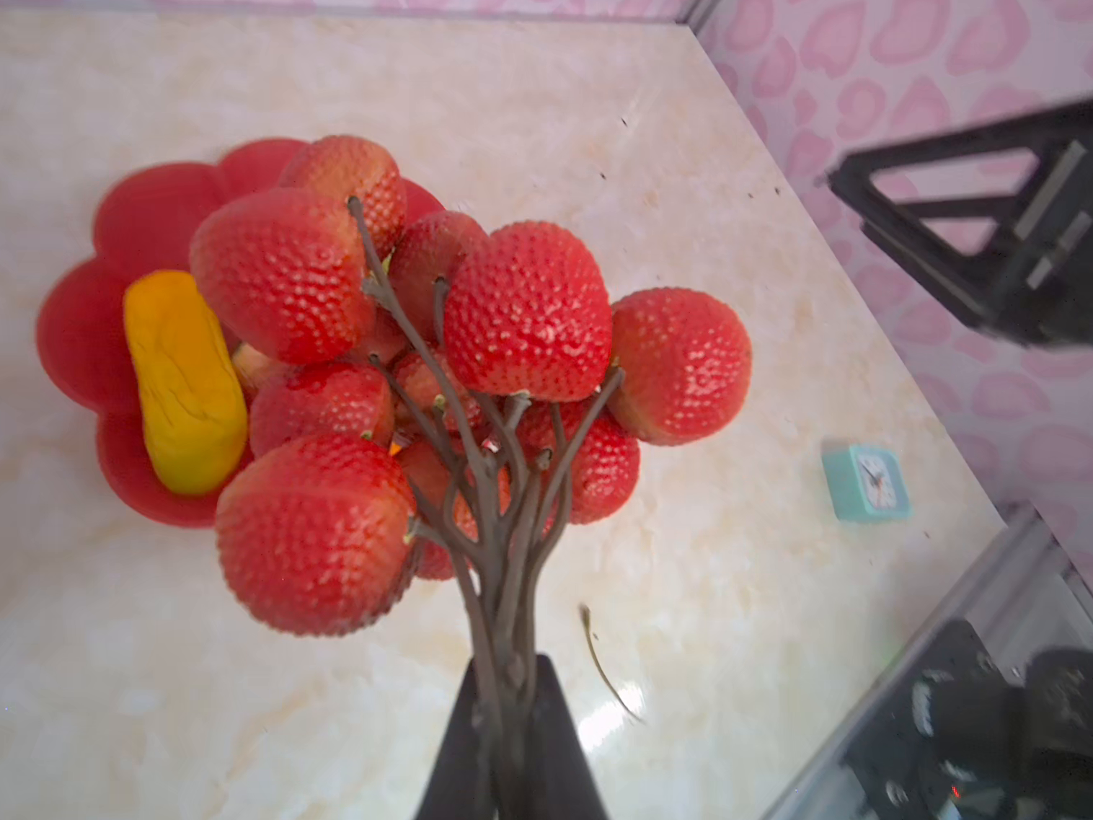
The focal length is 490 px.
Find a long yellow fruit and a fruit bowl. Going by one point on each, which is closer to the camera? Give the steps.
Long yellow fruit: at (189, 386), depth ≈ 24.5 cm
Fruit bowl: at (151, 212), depth ≈ 28.7 cm
Depths: 24.5 < 28.7
Closer: long yellow fruit
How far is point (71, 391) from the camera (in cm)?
23.8
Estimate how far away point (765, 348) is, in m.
0.502
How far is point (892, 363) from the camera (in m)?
0.570
